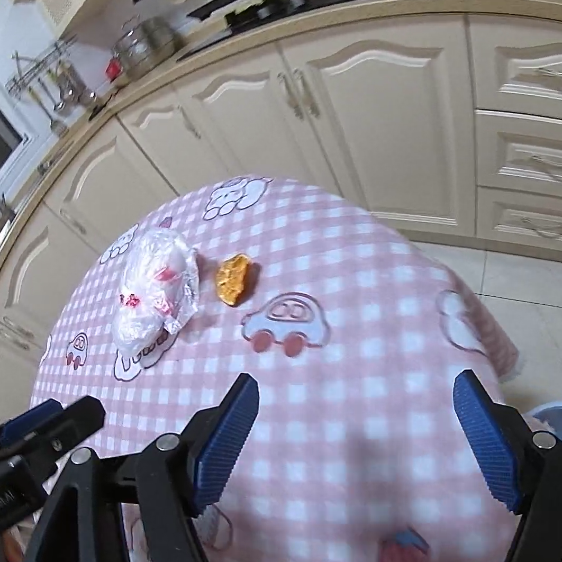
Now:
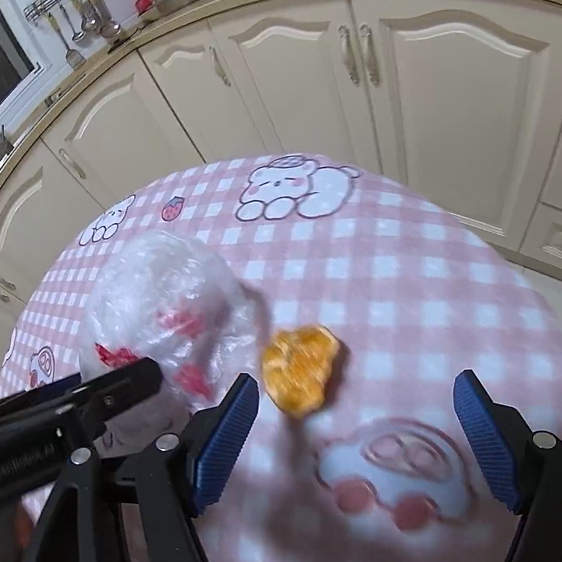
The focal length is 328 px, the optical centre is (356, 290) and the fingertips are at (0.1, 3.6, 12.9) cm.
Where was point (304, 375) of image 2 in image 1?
[236, 282]
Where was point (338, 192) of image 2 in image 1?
[258, 191]
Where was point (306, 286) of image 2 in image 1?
[240, 244]
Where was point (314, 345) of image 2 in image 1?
[240, 265]
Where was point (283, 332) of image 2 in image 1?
[226, 262]
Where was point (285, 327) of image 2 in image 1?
[227, 260]
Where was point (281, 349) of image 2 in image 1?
[225, 272]
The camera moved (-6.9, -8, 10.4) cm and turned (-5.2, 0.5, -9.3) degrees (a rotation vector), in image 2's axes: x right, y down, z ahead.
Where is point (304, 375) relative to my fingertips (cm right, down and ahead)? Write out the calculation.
In image 1: (236, 282)
Lens distortion: small
Corrected for the turn = (236, 282) rotated by (5.2, -0.5, 9.3) degrees = (237, 232)
Parallax in y = 232 - 375 = -143 px
Pixels from centre = 232 - 290 = -58 px
Depth = (focal length · move down - pixels from centre · move ahead) / parallax = (328 · (-8) - (-58) · 10.4) / (-143) = (-2624 - (-603.2)) / (-143) = -2020.8 / (-143) = 14.1 cm
Right of the camera ≈ -2.3 cm
Down from the camera ≈ 3.8 cm
Offset = (right, down, depth) - fingertips = (-2.3, 3.8, 14.1) - (0.1, 3.6, 12.9) = (-2.4, 0.2, 1.2) cm
Between the fingers? maybe
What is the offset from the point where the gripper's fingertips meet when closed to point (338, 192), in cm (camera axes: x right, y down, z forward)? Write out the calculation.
In image 1: (258, 191)
Lens distortion: too large to triangulate
Estimated depth ≈ 18.7 cm
Right of the camera ≈ -1.1 cm
Down from the camera ≈ -5.8 cm
Offset = (right, down, depth) - fingertips = (-1.1, -5.8, 18.7) - (0.1, 3.6, 12.9) = (-1.2, -9.4, 5.8) cm
Between the fingers? no
